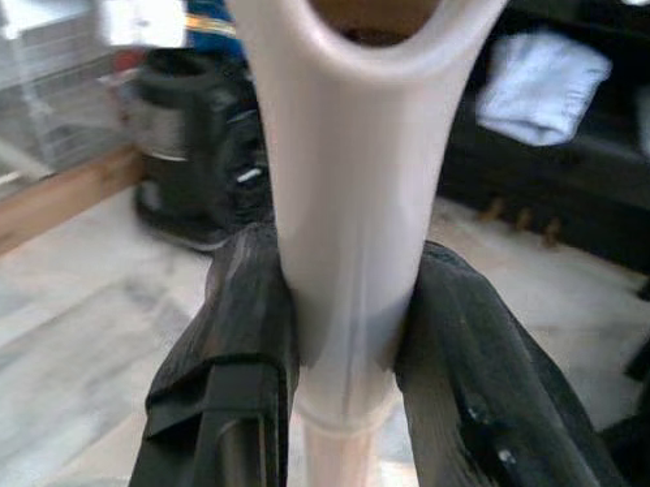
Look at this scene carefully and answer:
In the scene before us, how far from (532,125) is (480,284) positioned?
840 millimetres

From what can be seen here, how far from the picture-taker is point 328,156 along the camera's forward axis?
61 mm

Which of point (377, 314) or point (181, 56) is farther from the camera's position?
point (181, 56)

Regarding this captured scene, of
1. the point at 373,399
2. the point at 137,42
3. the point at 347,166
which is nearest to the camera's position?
the point at 347,166

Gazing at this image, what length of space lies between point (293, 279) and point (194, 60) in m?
1.066

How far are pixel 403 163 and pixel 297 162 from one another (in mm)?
13

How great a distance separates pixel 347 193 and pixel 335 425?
0.192ft

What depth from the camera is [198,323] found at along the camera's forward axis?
7.3 cm

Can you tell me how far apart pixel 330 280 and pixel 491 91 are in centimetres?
86.4

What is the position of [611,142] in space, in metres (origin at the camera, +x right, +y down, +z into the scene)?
(0.445, -0.157, 0.836)

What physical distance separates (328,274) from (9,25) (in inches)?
50.18

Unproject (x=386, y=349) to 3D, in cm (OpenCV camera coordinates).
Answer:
(1.0, 1.7, 8.6)

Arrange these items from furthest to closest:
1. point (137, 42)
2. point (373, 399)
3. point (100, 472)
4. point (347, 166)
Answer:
1. point (137, 42)
2. point (100, 472)
3. point (373, 399)
4. point (347, 166)

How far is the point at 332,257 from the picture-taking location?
0.231 ft

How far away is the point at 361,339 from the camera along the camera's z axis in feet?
0.269

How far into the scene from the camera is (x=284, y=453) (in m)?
0.075

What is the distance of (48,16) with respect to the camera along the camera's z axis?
1.106 m

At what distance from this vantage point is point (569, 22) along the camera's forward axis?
84.2 cm

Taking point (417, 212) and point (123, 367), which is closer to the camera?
point (417, 212)

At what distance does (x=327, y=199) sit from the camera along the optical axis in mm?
65

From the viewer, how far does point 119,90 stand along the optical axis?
1056 mm

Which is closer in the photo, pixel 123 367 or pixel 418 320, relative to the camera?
pixel 418 320

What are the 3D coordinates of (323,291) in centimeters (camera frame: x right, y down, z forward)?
(0.0, 0.7, 7.5)
